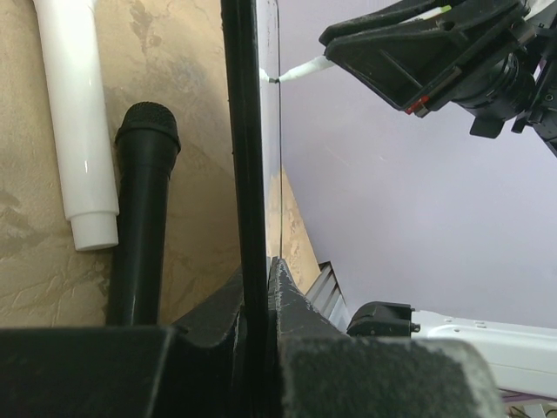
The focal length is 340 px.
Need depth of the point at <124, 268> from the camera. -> Close to 22.2 cm.
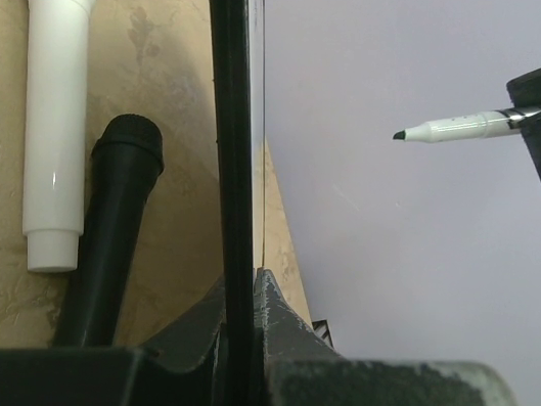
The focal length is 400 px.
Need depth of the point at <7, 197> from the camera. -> Close to 22.3 cm.
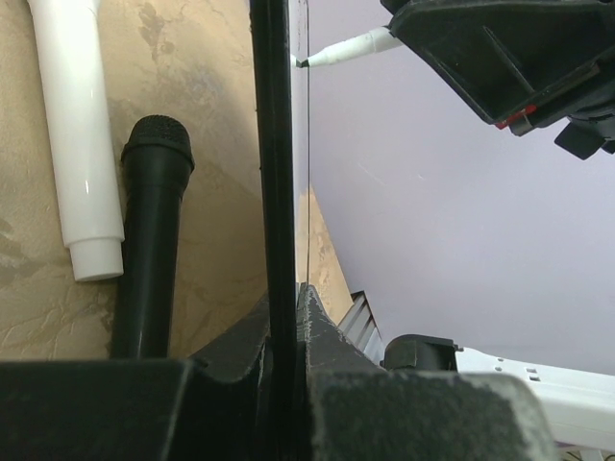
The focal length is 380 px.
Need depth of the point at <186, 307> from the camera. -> Close to 28.7 cm.
